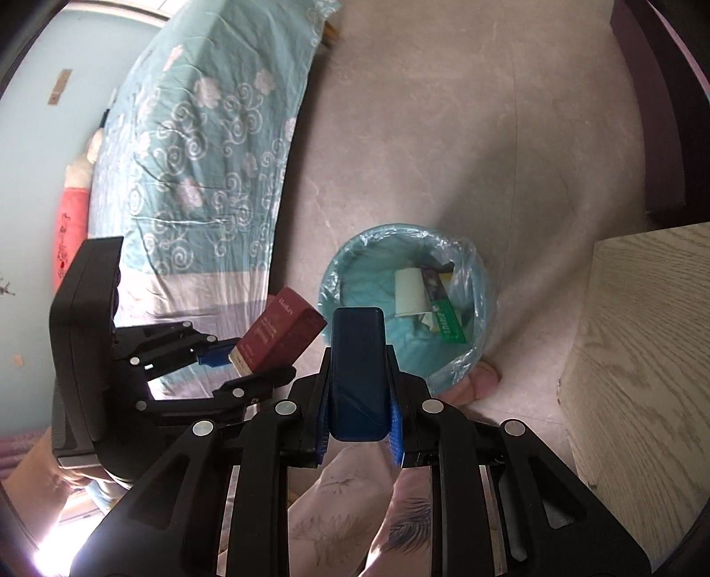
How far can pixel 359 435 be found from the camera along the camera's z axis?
0.089 metres

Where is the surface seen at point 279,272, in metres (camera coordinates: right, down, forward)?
(-0.239, -0.052, 0.799)

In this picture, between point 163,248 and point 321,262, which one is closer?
point 163,248

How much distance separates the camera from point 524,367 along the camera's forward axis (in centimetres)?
54.9

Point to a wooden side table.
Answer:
[644, 377]

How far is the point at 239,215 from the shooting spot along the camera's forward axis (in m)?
0.549

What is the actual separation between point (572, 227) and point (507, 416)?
0.490 metres

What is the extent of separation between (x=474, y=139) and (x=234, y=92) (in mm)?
550

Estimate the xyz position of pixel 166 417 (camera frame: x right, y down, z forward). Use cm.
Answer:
(-9.0, 6.0, 9.4)

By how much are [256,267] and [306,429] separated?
2.020 feet

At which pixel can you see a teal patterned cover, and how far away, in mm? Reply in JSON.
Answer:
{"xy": [200, 147], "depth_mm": 415}

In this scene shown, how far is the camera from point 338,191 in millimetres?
686

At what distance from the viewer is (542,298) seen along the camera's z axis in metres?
0.513

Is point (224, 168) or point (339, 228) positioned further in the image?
point (339, 228)

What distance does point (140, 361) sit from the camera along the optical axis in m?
0.105

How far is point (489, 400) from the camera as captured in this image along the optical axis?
59.8 centimetres

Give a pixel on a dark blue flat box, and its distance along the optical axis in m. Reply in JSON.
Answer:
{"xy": [357, 369], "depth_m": 0.103}

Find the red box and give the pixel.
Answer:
[280, 335]

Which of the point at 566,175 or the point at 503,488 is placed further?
the point at 566,175

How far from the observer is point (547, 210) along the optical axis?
0.480m

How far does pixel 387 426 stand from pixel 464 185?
59.4 centimetres
